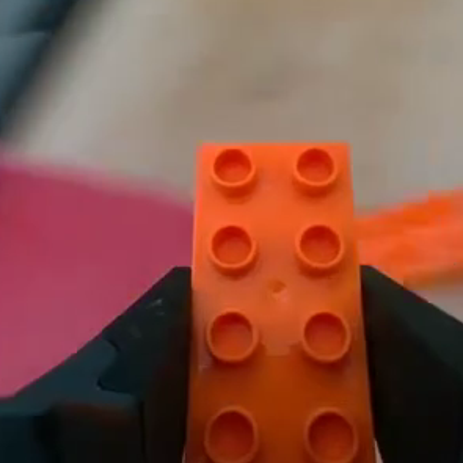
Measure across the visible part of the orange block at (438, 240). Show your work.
Real size ≈ 3.4 cm
Endpoints: (428, 194), (447, 280)
Size in pixels = √((447 - 428)² + (280 - 194)²) = 88 px
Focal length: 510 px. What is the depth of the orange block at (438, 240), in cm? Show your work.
Distance = focal length × real size / size in pixels = 510 × 3.4 / 88 = 19.7 cm
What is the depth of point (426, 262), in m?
0.194
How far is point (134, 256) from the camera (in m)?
0.273
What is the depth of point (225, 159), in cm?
10.1
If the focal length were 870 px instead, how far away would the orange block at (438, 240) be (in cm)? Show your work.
Distance = focal length × real size / size in pixels = 870 × 3.4 / 88 = 33.6 cm
